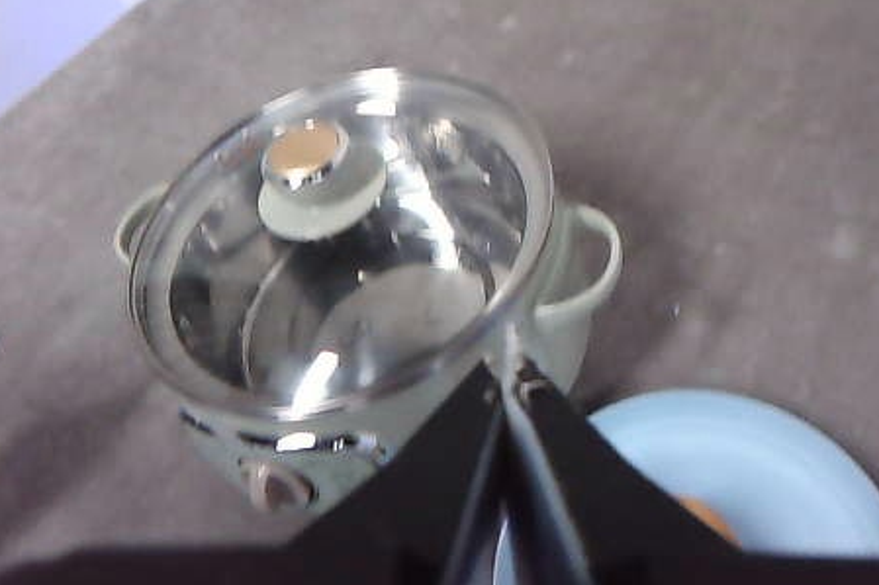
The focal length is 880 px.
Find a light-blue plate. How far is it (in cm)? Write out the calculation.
Pixel: (768, 470)
Edges: (725, 519), (799, 418)
Span in pixels = √((799 − 725)² + (519 − 418)²) = 125 px
Physical span ≈ 6.6 cm
Depth = focal length × physical span / span in pixels = 880 × 6.6 / 125 = 46.5 cm
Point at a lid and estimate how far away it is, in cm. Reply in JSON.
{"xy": [277, 261], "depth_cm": 56.3}
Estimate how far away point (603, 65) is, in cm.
72.6
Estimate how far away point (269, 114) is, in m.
0.518
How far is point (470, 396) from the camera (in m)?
0.113
